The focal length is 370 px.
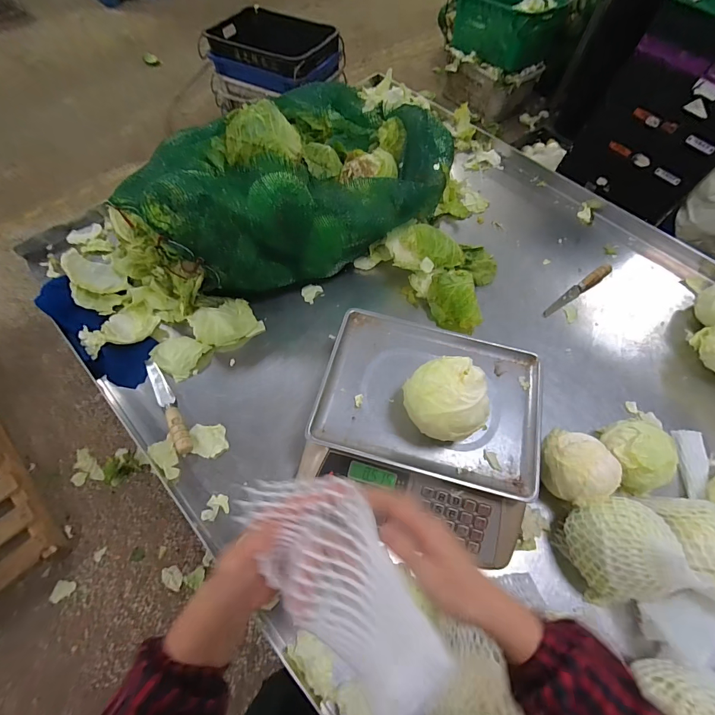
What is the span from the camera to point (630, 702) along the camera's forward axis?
274mm

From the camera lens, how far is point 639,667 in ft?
1.509

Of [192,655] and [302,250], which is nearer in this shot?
[192,655]

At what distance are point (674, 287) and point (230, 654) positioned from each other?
1054mm

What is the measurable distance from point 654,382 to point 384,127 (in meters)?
0.802

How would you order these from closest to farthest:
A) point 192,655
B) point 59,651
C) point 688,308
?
point 192,655 → point 688,308 → point 59,651

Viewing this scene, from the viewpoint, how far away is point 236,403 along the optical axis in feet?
2.127

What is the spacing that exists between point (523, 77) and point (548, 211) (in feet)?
6.426

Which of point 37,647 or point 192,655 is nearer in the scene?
point 192,655

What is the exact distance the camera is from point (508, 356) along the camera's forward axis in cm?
60.7

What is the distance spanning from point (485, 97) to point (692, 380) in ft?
7.651

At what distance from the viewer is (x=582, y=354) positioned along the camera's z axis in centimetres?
73.2

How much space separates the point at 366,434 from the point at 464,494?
163 millimetres

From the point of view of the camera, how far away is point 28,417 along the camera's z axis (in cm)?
118.5

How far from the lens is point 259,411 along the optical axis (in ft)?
2.114

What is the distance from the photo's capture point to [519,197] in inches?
36.88

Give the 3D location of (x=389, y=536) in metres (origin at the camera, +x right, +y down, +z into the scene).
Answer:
(0.028, 0.154, 0.314)

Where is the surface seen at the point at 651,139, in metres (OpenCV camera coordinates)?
(0.929, -0.689, 1.154)

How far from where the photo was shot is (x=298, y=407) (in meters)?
0.657

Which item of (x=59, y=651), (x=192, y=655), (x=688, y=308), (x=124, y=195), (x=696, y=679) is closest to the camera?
(x=192, y=655)

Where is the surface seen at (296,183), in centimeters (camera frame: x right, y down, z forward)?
(-10.7, -30.5, 64.0)

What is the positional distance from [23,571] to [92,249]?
882 millimetres
